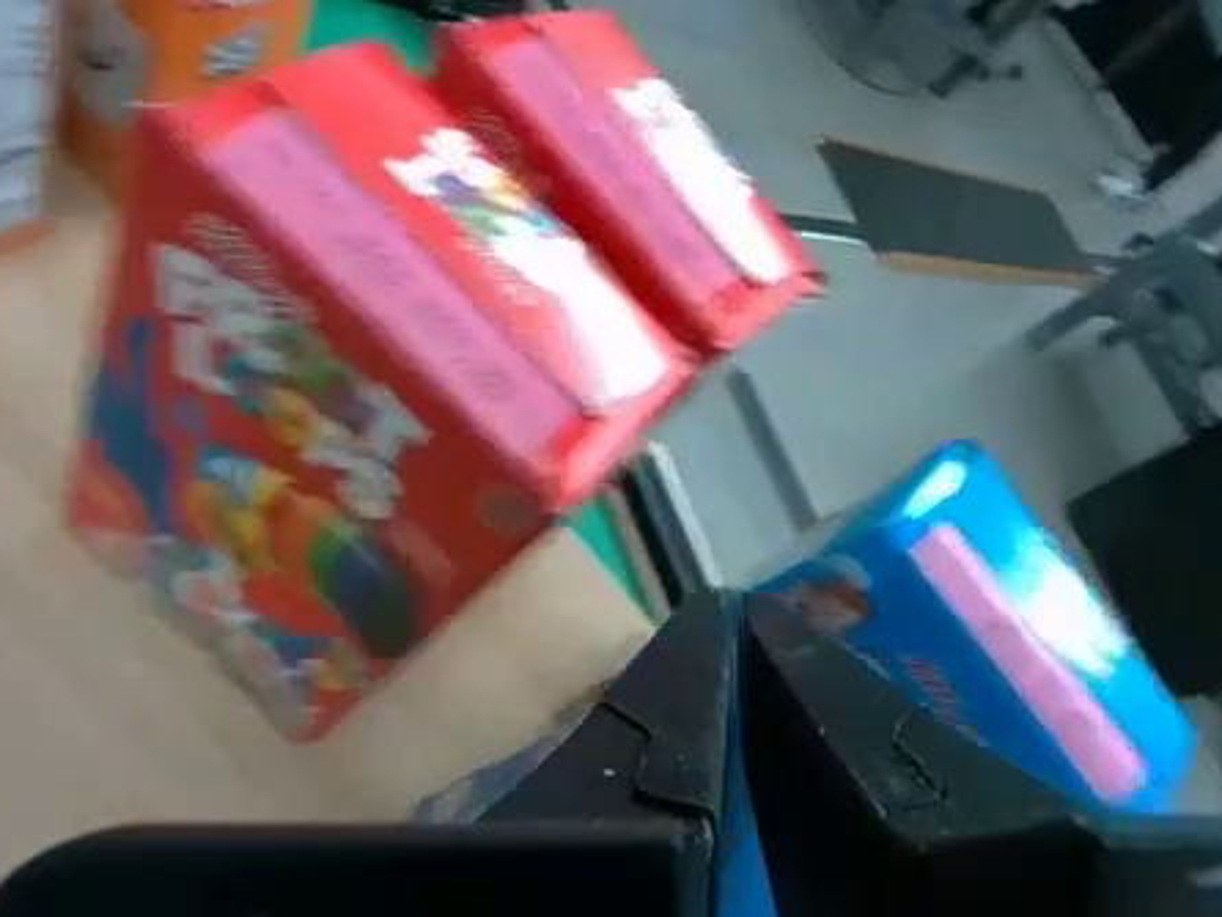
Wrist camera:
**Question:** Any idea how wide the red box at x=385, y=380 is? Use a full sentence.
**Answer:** The red box at x=385, y=380 has a width of 7 centimetres.

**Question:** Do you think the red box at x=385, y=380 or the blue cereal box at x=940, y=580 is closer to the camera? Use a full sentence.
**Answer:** In the depth comparison of the red box at x=385, y=380 and the blue cereal box at x=940, y=580, the closer one is the red box.

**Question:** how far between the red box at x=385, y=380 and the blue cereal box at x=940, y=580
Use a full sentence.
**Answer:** distance from the red box at x=385, y=380 to the blue cereal box at x=940, y=580 is roughly 9 centimetres

